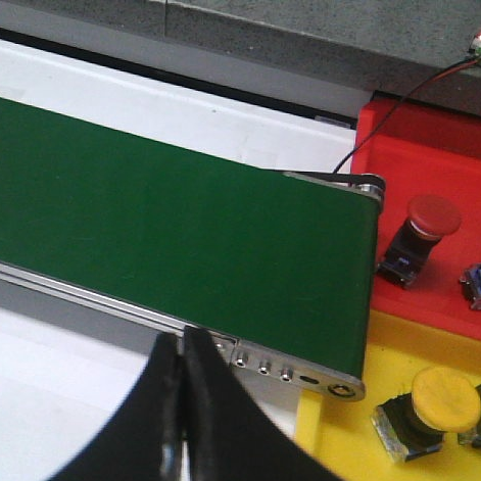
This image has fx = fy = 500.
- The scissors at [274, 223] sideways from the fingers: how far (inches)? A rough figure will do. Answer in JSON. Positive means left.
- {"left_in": null}
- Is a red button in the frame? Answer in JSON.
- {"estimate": true}
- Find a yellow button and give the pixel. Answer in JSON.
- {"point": [432, 404]}
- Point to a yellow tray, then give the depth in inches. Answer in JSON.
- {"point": [427, 461], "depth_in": 13}
